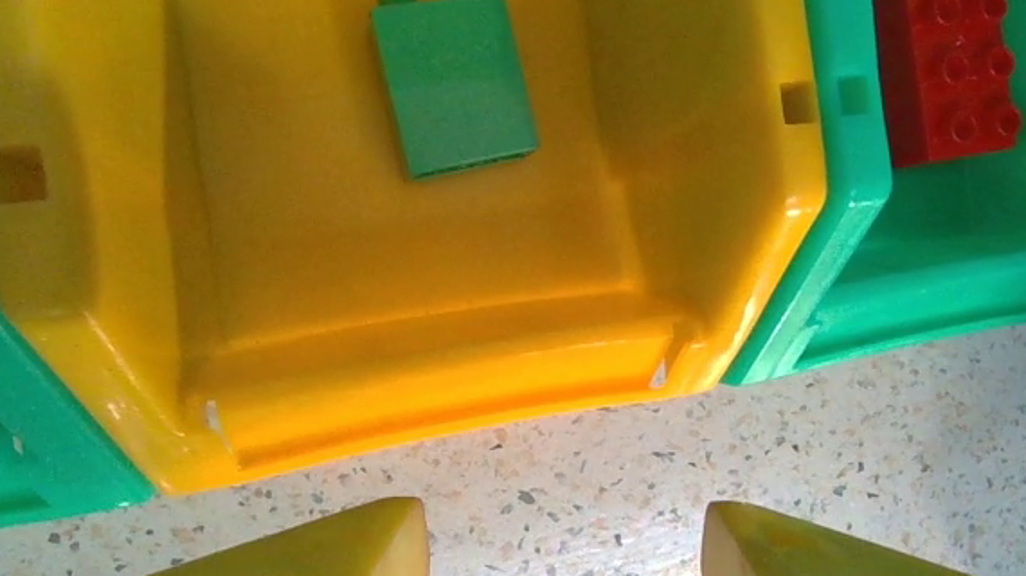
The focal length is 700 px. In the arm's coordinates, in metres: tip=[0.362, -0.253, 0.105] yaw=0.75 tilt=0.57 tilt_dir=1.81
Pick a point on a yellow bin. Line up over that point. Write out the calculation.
Yellow bin: pixel (411, 373)
Spot straight below the gripper: (481, 446)
Gap right in the picture ≈ -0.016 m
Gap up in the picture ≈ 0.018 m
Picture right, in the arm's axes = (cos(yaw), sin(yaw)) = (cos(0.75), sin(0.75)) = (0.732, 0.682)
Picture up, in the arm's axes = (-sin(yaw), cos(yaw)) = (-0.682, 0.732)
Move = gap right · picture right + gap up · picture up = -0.016 · (0.732, 0.682) + 0.018 · (-0.682, 0.732) = (-0.024, 0.002) m
Target = tip + move = (0.362, -0.253) + (-0.024, 0.002) = (0.338, -0.251) m
Distance to move = √((-0.024)² + 0.002²) = 0.024 m
Lined up to begin with (within 0.02 m)? 0.024 ≥ 0.02, so no
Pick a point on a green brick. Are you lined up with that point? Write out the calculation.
Green brick: pixel (454, 83)
Spot straight below the gripper: (481, 446)
Gap right in the picture ≈ -0.005 m
Gap up in the picture ≈ 0.081 m
Picture right, in the arm's axes = (cos(yaw), sin(yaw)) = (cos(0.75), sin(0.75)) = (0.732, 0.682)
Picture up, in the arm's axes = (-sin(yaw), cos(yaw)) = (-0.682, 0.732)
Move = gap right · picture right + gap up · picture up = -0.005 · (0.732, 0.682) + 0.081 · (-0.682, 0.732) = (-0.059, 0.056) m
Target = tip + move = (0.362, -0.253) + (-0.059, 0.056) = (0.303, -0.197) m
Distance to move = √((-0.059)² + 0.056²) = 0.081 m
Lined up (within 0.02 m)? 0.081 ≥ 0.02, so no
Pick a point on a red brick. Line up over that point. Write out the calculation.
Red brick: pixel (944, 44)
Spot straight below the gripper: (481, 446)
Gap right in the picture ≈ 0.129 m
Gap up in the picture ≈ 0.102 m
Picture right, in the arm's axes = (cos(yaw), sin(yaw)) = (cos(0.75), sin(0.75)) = (0.732, 0.682)
Picture up, in the arm's axes = (-sin(yaw), cos(yaw)) = (-0.682, 0.732)
Move = gap right · picture right + gap up · picture up = 0.129 · (0.732, 0.682) + 0.102 · (-0.682, 0.732) = (0.025, 0.163) m
Target = tip + move = (0.362, -0.253) + (0.025, 0.163) = (0.387, -0.090) m
Distance to move = √(0.025² + 0.163²) = 0.165 m
Lined up to begin with (within 0.02 m)? 0.165 ≥ 0.02, so no
